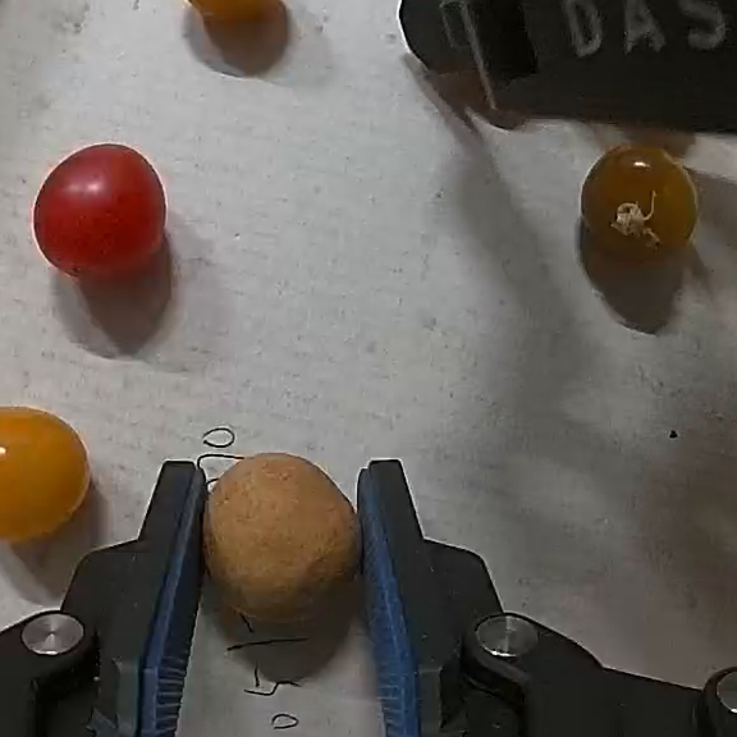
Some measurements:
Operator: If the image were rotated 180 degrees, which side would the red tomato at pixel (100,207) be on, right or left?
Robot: right
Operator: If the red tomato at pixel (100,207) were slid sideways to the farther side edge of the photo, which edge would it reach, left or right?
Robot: right
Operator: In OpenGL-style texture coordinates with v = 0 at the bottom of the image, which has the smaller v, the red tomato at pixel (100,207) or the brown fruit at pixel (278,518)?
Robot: the brown fruit
